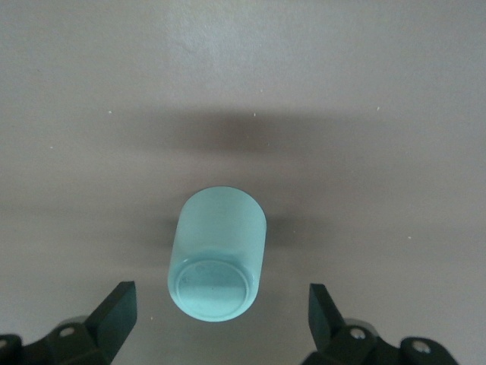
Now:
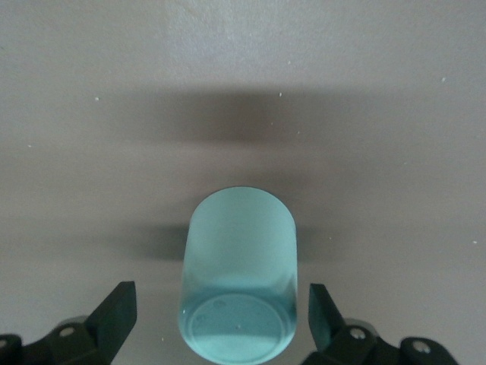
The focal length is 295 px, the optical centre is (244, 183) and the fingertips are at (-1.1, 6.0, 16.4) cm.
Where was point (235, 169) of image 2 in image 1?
[219, 172]
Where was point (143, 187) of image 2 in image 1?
[142, 184]
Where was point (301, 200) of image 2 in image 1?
[273, 198]
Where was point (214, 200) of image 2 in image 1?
[200, 196]
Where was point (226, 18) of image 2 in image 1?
[214, 56]
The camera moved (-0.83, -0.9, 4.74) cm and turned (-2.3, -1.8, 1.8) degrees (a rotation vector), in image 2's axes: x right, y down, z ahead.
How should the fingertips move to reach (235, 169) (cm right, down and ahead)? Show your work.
Match in image 1: (219, 172)
Lens distortion: small
Corrected for the turn = (219, 172) rotated by (2.3, 1.8, -1.8) degrees = (228, 161)
Parallax in y = 161 − 169 = -8 px, too small to triangulate
Estimated depth ≈ 19.3 cm
Right of the camera = (x − centre x) × depth / focal length = (235 − 244) × 19.3 / 295 = -0.6 cm
Down from the camera = (y − centre y) × depth / focal length = (169 − 183) × 19.3 / 295 = -0.9 cm
From the fingertips = (right, down, depth) − fingertips = (-0.6, -0.9, 19.3) − (-1.1, 6.0, 16.4) = (0.5, -6.9, 2.9) cm
If I closed now, would that point be between the fingertips? no
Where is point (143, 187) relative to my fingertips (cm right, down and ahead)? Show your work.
Match in image 1: (142, 184)
Lens distortion: small
Corrected for the turn = (142, 184) rotated by (2.3, 1.8, -1.8) degrees = (152, 175)
Parallax in y = 175 − 187 = -12 px
Pixels from centre = 175 − 183 = -8 px
Depth = (focal length × move down − pixels from centre × move ahead) / parallax = (295 × (-0.9) − (-8) × 4.74) / (-12) = (-265.5 − (-37.92)) / (-12) = -227.58 / (-12) = 19.0 cm
Right of the camera = (x − centre x) × depth / focal length = (143 − 244) × 19.0 / 295 = -6.5 cm
Down from the camera = (y − centre y) × depth / focal length = (187 − 183) × 19.0 / 295 = 0.3 cm
From the fingertips = (right, down, depth) − fingertips = (-6.5, 0.3, 19.0) − (-1.1, 6.0, 16.4) = (-5.4, -5.7, 2.6) cm
If I closed now, would that point be between the fingertips? no
